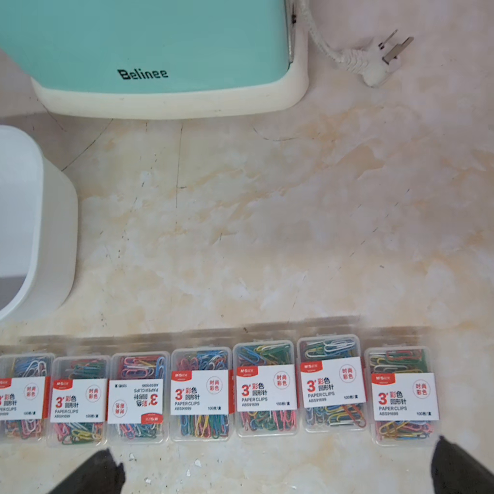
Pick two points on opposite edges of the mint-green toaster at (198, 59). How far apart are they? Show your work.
Real size: about 25.9 cm
Opposite edges: (12, 59), (306, 59)
Size in pixels = 306 - 12 = 294 px
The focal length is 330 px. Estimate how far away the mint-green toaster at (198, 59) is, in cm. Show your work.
Distance = focal length * real size / size in pixels = 330 * 25.9 / 294 = 29.1 cm
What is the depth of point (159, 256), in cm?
32.0
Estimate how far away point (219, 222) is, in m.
0.321
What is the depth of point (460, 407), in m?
0.270
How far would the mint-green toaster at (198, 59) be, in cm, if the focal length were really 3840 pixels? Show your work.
Distance = focal length * real size / size in pixels = 3840 * 25.9 / 294 = 338.3 cm
